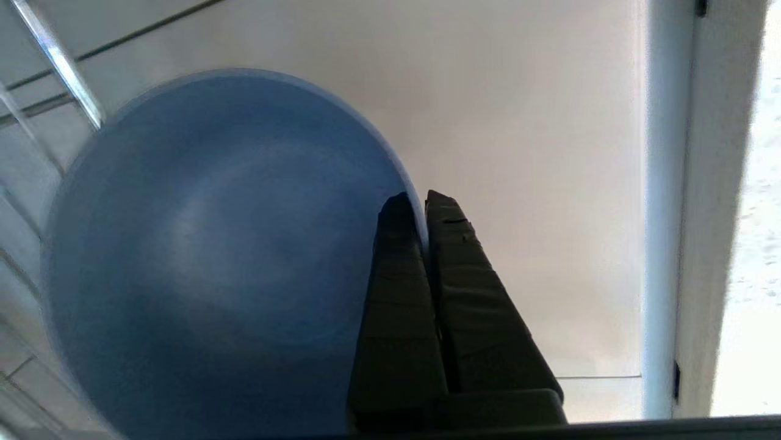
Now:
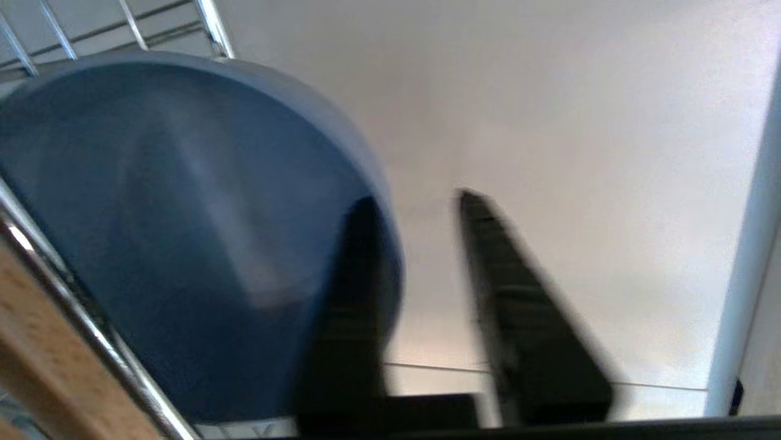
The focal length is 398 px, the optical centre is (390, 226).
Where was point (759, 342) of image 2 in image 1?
[679, 329]
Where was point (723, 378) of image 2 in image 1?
[655, 363]
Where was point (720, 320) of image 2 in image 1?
[643, 311]
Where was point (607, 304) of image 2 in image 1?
[540, 303]
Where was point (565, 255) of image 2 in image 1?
[495, 260]
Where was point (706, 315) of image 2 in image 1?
[630, 307]
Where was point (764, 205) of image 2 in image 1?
[663, 202]
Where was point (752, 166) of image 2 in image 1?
[647, 167]
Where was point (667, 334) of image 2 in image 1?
[600, 327]
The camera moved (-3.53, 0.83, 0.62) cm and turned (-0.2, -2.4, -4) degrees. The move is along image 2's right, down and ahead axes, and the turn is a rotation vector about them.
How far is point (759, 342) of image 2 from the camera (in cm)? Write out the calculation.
Same point in image 1: (679, 329)
Lens distortion: small
With the camera's turn undone = (679, 329) rotated by (0.2, 2.4, 4) degrees = (697, 352)
Shift in x = 697 - 759 = -62 px
Pixels from centre = 697 - 390 = 307 px
Depth = (focal length * move right - pixels from centre * move ahead) / shift = (398 * (-3.53) - 307 * 0.62) / (-62) = (-1404.94 - 190.34) / (-62) = -1595.28 / (-62) = 25.7 cm
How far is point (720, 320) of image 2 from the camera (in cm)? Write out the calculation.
Same point in image 1: (643, 311)
Lens distortion: small
With the camera's turn undone = (643, 311) rotated by (0.2, 2.4, 4) degrees = (660, 330)
Shift in x = 660 - 720 = -60 px
Pixels from centre = 660 - 390 = 270 px
Depth = (focal length * move right - pixels from centre * move ahead) / shift = (398 * (-3.53) - 270 * 0.62) / (-60) = (-1404.94 - 167.4) / (-60) = -1572.34 / (-60) = 26.2 cm
